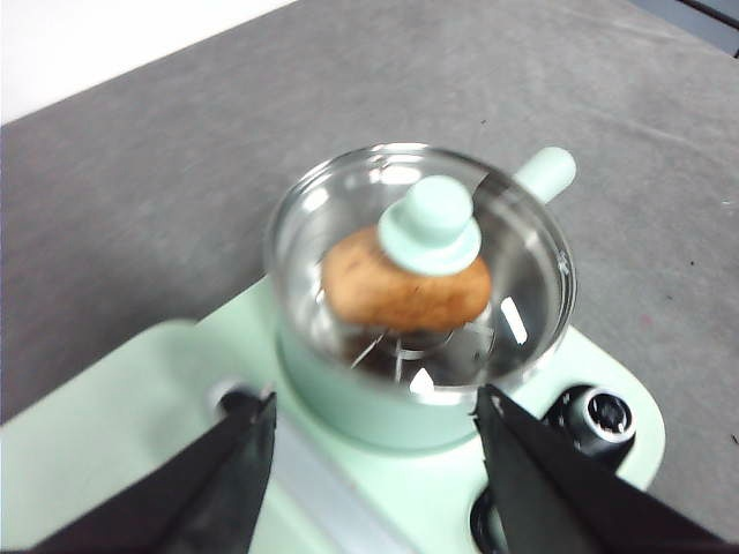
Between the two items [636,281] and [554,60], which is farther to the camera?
[554,60]

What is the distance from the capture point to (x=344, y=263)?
27.9 centimetres

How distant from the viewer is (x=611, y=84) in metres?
0.621

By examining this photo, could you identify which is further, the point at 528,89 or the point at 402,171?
the point at 528,89

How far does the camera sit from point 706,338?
1.431 ft

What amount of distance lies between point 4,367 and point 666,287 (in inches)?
20.43

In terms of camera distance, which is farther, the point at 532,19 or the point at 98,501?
the point at 532,19

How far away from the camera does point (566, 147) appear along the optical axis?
0.550 metres

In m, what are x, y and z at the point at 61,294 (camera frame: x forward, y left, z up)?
(0.390, 0.234, -0.013)

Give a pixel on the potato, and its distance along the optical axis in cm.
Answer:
(393,290), 26.9 cm

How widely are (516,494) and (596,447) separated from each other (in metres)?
0.238

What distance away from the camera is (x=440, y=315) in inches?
10.81

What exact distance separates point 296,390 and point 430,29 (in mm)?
513

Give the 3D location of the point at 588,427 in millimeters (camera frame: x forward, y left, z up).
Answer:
(304, -121, -87)

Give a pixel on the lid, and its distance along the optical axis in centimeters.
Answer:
[508,247], 30.6 centimeters

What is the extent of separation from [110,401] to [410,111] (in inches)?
16.16

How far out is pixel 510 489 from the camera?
9.8 centimetres

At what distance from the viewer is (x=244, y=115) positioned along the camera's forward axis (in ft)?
1.706

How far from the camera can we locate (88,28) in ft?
1.603
